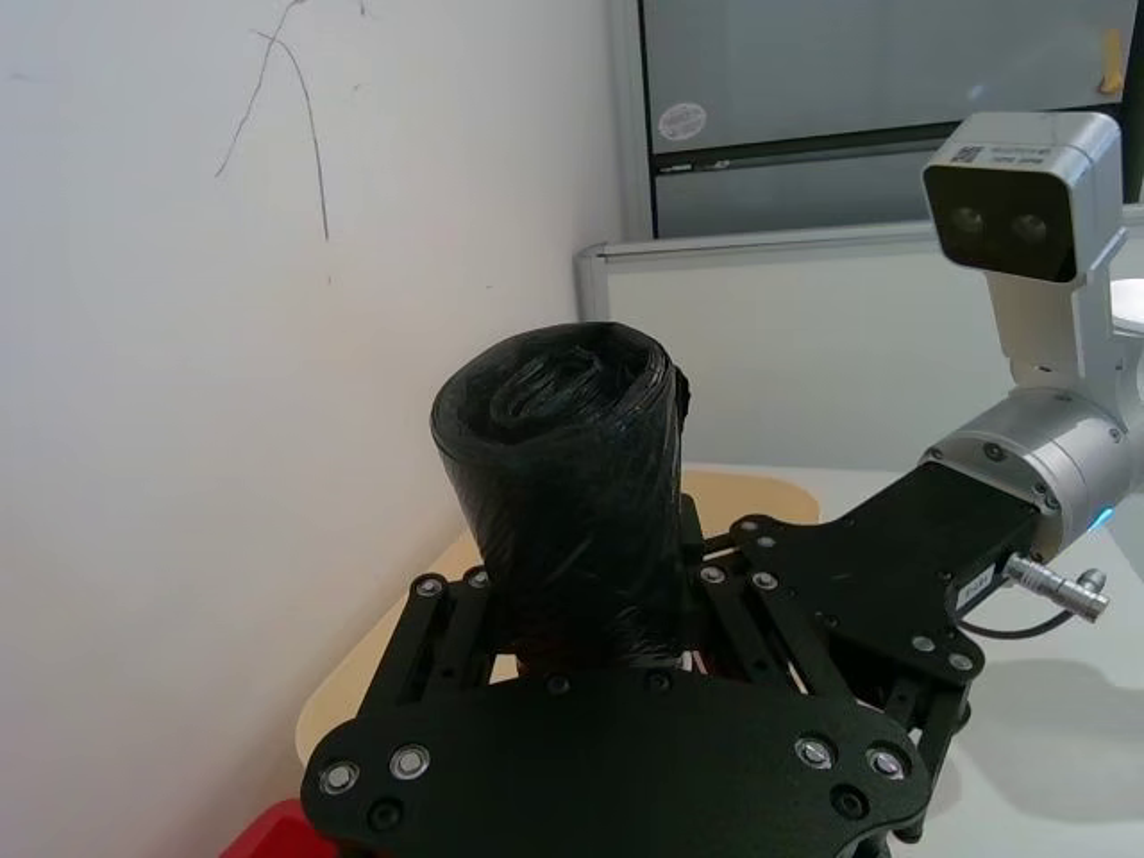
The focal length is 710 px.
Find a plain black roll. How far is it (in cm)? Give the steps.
Pixel: (597, 528)
Endpoints: (458, 497), (678, 497)
Span in the image = 678 - 458 = 220 px
True span ~ 4.2 cm
Depth = focal length * true span / span in the image = 710 * 4.2 / 220 = 13.6 cm
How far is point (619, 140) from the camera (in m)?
0.931
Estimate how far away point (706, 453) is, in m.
0.883
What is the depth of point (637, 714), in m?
0.110
